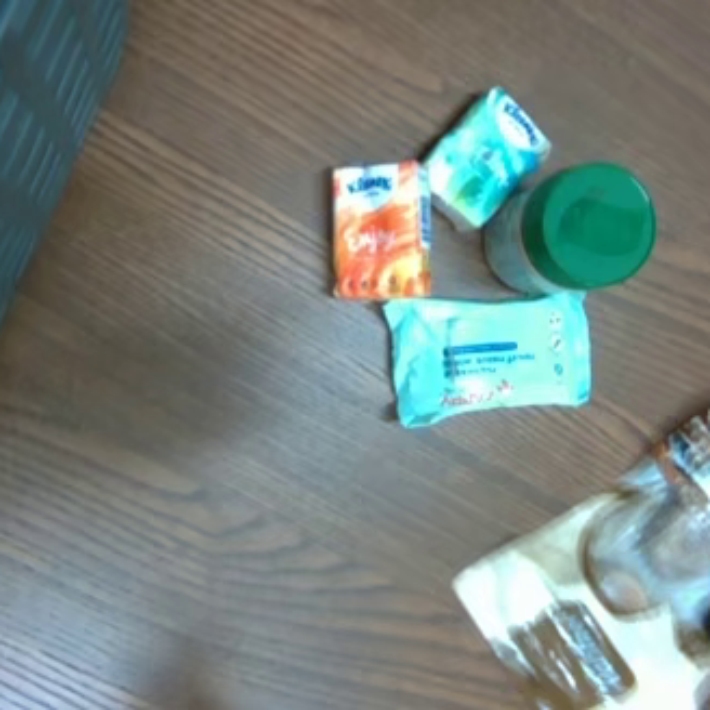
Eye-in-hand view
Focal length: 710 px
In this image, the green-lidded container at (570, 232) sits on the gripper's right.
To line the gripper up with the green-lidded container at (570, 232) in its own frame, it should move 10 centimetres right and 4 centimetres down.
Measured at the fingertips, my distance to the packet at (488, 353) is 34 centimetres.
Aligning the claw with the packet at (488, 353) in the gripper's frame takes 7 centimetres right and 13 centimetres down.
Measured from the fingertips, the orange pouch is 33 centimetres away.
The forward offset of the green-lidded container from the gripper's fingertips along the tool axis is 25 centimetres.
